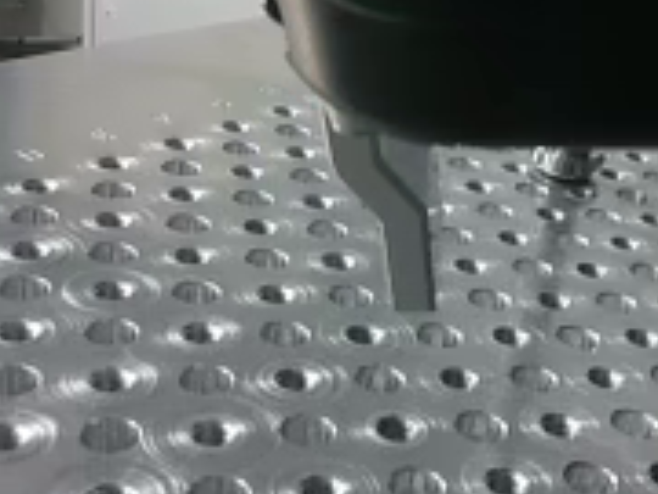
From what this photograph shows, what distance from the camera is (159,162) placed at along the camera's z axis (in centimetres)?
25.9

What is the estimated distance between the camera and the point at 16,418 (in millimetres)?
171

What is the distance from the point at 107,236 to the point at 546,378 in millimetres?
89

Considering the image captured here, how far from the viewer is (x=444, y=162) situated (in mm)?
283

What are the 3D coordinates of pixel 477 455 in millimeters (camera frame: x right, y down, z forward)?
(23, 33, 174)

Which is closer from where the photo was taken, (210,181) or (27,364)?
(27,364)

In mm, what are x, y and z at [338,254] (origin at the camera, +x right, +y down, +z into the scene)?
(2, 2, 231)

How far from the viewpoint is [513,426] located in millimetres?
182

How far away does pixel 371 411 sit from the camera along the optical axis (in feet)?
0.597

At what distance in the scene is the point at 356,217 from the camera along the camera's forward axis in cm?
24.7

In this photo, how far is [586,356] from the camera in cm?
20.5

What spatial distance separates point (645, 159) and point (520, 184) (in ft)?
0.170

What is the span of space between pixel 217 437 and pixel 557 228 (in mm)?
114

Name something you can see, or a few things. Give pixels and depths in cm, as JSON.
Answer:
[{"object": "tabletop", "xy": [279, 492], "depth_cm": 16.2}]

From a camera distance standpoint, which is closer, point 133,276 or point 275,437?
point 275,437

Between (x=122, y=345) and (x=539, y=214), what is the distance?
4.55 inches

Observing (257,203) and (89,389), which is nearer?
(89,389)

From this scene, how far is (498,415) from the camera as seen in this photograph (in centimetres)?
18.4
